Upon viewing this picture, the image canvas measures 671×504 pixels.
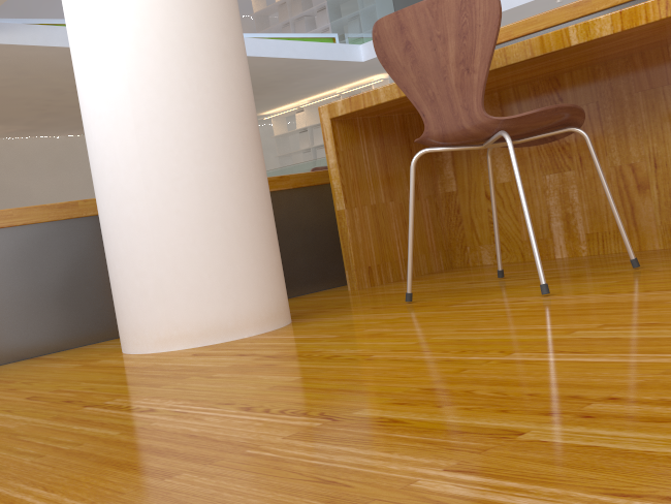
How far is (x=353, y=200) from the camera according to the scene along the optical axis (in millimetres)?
2944

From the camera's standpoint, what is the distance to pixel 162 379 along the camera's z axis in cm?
167

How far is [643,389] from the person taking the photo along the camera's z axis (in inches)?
39.7

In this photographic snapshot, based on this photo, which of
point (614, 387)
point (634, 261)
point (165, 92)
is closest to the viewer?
point (614, 387)

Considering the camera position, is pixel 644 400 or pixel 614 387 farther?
pixel 614 387

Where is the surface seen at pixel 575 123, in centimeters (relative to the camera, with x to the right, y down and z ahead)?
(58, -31, 223)

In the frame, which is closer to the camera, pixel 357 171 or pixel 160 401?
pixel 160 401

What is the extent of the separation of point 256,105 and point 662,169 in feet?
38.8

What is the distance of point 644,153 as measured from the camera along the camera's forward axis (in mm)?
2615

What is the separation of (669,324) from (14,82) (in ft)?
33.8

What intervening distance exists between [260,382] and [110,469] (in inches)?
17.6

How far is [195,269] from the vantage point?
208cm

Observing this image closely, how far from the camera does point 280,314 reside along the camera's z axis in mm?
2210

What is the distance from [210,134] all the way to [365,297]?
2.47 ft

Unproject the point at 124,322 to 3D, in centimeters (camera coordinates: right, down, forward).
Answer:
(-50, 17, 217)

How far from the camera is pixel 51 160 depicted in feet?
45.9

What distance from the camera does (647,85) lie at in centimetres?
258

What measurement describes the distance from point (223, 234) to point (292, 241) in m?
0.99

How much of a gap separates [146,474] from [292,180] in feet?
7.11

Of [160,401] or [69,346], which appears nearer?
[160,401]

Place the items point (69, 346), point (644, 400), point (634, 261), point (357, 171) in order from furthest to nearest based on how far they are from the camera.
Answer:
point (357, 171) → point (69, 346) → point (634, 261) → point (644, 400)

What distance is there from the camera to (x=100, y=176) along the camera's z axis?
215 centimetres

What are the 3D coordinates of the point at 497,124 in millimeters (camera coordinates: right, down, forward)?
(362, -286, 2064)
